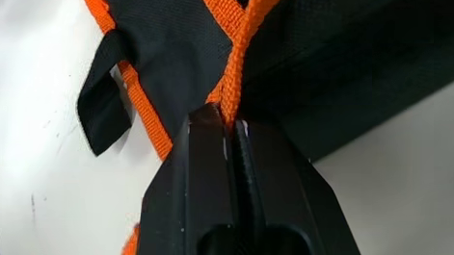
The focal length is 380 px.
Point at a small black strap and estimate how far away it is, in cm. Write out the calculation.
Pixel: (102, 114)
Endpoints: (104, 37), (104, 150)
Size in pixels = 150 - 37 = 113 px
Real size ≈ 5.2 cm
Distance from the camera = focal length · real size / size in pixels = 380 · 5.2 / 113 = 17.5 cm
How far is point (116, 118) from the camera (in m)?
0.169
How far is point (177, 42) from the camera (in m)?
0.143
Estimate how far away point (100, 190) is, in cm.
19.3
